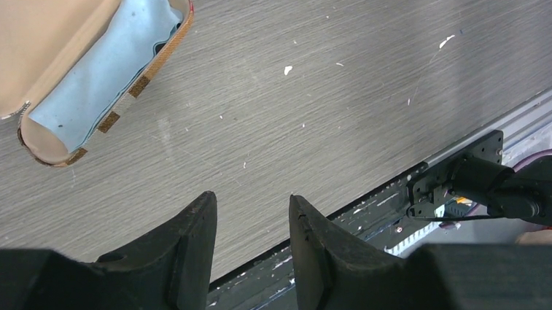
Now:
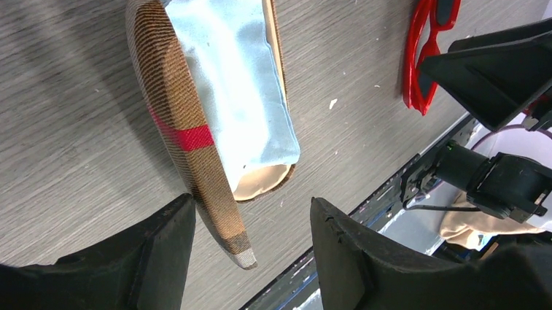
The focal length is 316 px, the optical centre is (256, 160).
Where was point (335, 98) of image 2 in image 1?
[290, 65]
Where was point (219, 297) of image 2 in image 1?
hidden
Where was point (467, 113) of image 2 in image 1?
[487, 128]
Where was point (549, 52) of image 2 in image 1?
moved
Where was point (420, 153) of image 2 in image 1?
[428, 162]
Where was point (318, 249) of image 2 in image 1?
on the gripper
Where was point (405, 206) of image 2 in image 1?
[423, 227]
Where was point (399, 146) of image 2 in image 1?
[391, 143]
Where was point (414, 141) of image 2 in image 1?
[414, 142]
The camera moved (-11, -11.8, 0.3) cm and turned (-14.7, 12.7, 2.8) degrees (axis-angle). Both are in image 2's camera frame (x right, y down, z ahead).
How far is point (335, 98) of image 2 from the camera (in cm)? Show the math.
In image 1: (290, 65)
Lens distortion: small
Without the rotation = (290, 65) rotated by (14.7, -12.7, -2.8) degrees = (212, -34)
Disparity in y = -34 - 98 = -132 px
Pixels from centre = -34 - 160 = -194 px
Depth = (focal length * move down - pixels from centre * move ahead) / disparity = (316 * (-11.8) - (-194) * 0.3) / (-132) = (-3728.8 - (-58.2)) / (-132) = -3670.6 / (-132) = 27.8 cm
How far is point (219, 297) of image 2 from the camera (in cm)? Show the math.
In image 1: hidden, so can't triangulate
Depth: about 32.0 cm
